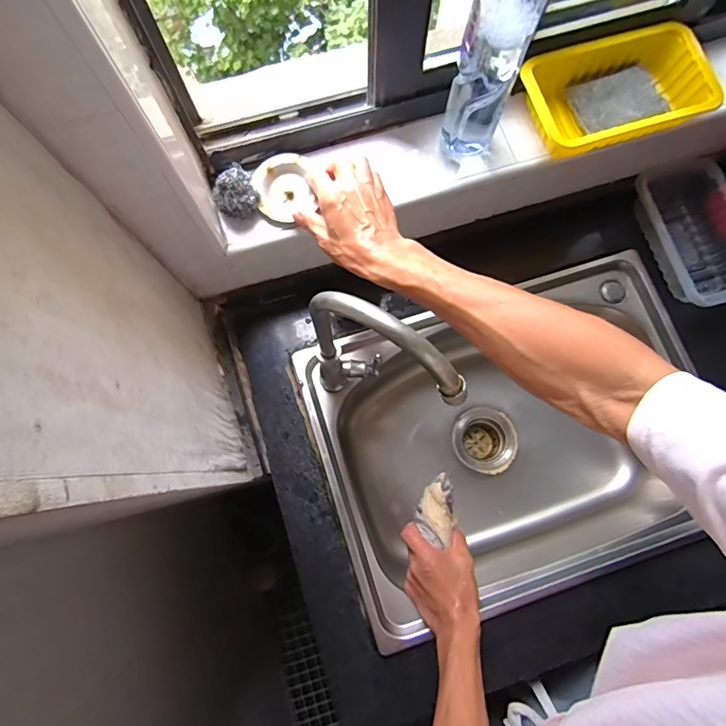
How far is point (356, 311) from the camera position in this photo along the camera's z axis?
363mm

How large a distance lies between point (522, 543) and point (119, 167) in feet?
2.342

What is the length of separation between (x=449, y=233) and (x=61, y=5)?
0.534 m

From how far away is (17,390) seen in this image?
210 millimetres

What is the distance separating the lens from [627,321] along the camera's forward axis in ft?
2.229

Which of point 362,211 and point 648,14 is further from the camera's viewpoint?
point 648,14

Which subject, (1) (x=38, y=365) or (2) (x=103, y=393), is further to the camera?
(2) (x=103, y=393)

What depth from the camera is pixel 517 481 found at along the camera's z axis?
0.795 meters

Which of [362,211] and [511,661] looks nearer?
[362,211]

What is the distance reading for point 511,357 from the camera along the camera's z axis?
0.385 meters

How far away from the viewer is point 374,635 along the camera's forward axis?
22.52 inches

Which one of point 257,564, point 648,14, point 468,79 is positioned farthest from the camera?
point 257,564

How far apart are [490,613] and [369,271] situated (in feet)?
1.489

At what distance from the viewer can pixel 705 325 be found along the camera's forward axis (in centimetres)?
68.0

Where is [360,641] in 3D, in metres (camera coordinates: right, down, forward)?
(-0.003, 0.356, 0.579)

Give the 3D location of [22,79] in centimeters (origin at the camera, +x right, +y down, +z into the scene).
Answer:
(-20.2, -16.8, 26.8)

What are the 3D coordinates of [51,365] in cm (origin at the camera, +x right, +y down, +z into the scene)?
(-16.7, 0.1, 24.3)

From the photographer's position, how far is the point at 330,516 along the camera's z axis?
2.013 ft

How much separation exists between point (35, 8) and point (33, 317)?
16.3cm

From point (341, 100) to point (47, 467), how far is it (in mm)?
536

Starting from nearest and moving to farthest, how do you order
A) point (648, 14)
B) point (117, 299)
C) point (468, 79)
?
1. point (117, 299)
2. point (468, 79)
3. point (648, 14)

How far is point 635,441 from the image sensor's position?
32.0 centimetres

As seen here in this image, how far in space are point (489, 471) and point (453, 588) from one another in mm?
289
